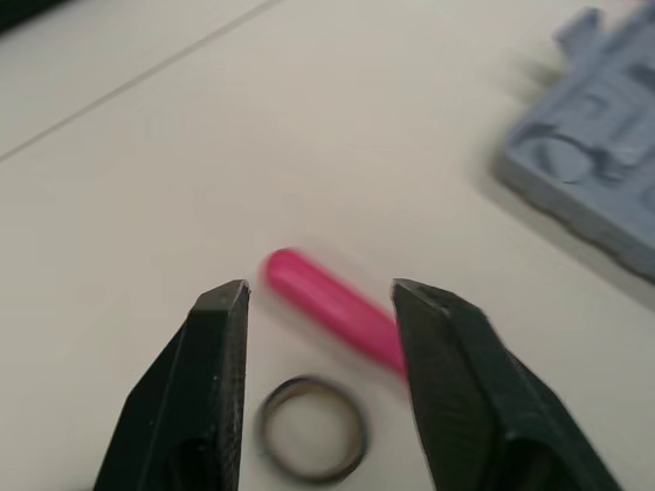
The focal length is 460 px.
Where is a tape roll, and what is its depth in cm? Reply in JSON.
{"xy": [312, 429], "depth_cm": 18.1}
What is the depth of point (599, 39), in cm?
27.4
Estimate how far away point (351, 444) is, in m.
0.18
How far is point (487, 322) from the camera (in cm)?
7.4
